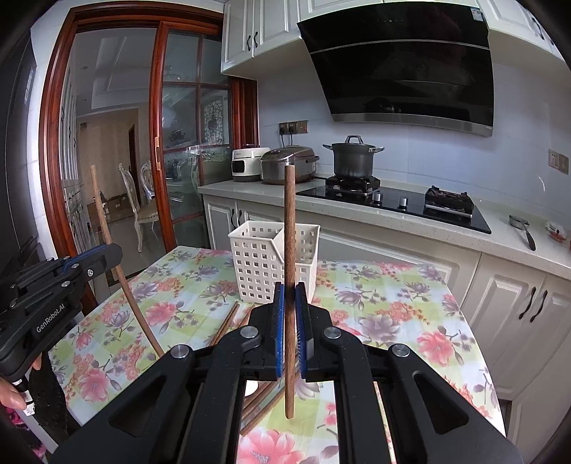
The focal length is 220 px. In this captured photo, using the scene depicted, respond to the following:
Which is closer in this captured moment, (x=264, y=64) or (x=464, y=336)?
(x=464, y=336)

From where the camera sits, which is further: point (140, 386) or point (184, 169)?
point (184, 169)

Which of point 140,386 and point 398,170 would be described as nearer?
point 140,386

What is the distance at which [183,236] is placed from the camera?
5.046 ft

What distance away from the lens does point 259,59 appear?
1050mm

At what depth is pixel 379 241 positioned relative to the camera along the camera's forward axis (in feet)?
2.310

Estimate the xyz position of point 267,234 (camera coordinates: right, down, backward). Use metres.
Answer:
(-0.040, -0.003, -0.439)

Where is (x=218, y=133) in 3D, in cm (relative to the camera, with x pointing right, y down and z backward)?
(-54.1, -80.4, -154.2)

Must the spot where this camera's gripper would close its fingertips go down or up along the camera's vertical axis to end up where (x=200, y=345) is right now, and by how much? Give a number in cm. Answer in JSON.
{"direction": "down", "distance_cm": 14.5}

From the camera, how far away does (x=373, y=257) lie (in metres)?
0.737

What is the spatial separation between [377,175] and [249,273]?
41.96 inches

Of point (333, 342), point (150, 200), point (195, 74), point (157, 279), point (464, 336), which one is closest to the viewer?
point (333, 342)

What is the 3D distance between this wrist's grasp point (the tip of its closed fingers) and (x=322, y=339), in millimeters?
58

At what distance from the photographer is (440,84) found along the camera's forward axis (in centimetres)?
61.7

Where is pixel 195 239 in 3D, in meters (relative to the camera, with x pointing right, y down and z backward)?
(-0.720, 0.026, -1.631)

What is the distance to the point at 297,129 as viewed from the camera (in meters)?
1.410

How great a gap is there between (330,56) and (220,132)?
105.4cm

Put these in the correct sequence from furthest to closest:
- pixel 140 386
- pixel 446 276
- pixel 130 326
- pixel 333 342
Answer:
pixel 446 276 → pixel 130 326 → pixel 333 342 → pixel 140 386

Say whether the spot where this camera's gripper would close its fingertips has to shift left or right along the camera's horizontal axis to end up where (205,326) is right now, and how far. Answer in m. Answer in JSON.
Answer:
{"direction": "left", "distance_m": 0.150}

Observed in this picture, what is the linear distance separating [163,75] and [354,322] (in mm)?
1702

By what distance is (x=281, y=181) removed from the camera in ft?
3.865

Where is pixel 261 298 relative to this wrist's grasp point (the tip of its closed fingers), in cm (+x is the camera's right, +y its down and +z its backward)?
(-4.9, 8.4, -28.0)

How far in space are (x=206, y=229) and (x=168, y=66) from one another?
131.6cm

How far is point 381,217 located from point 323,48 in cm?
88.9

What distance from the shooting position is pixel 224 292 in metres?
0.458

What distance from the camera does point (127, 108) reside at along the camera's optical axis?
3.322 meters

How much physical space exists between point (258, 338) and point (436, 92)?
1132 millimetres
